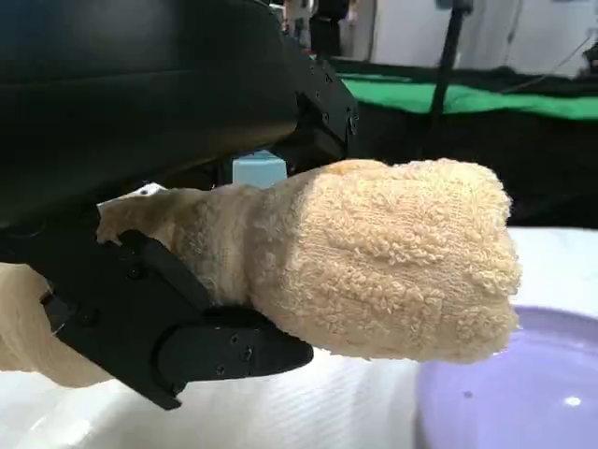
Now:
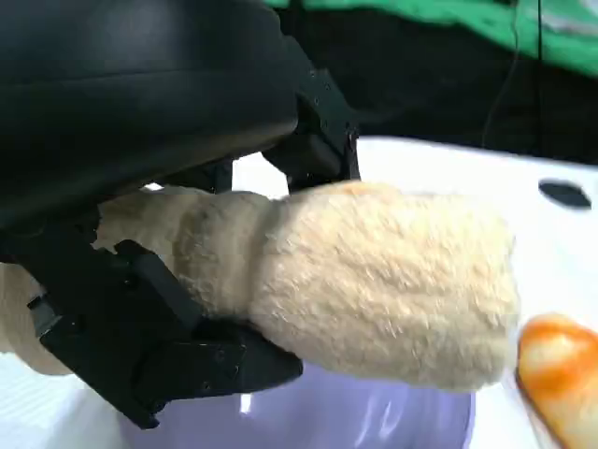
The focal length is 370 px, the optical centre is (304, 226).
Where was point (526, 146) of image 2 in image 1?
out of view
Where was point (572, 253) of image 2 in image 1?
out of view
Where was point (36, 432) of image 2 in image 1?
out of view
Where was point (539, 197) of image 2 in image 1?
out of view
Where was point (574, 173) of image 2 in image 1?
out of view
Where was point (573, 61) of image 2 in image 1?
out of view
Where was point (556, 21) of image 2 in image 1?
out of view
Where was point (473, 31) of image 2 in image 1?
out of view
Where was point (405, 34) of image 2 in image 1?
[553, 136]
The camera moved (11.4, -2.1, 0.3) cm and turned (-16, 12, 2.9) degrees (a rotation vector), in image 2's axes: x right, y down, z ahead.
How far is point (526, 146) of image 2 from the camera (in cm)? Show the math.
In image 1: out of view, so can't triangulate
Depth ≈ 75.2 cm
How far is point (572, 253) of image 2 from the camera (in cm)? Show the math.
In image 1: out of view, so can't triangulate
Depth ≈ 34.2 cm
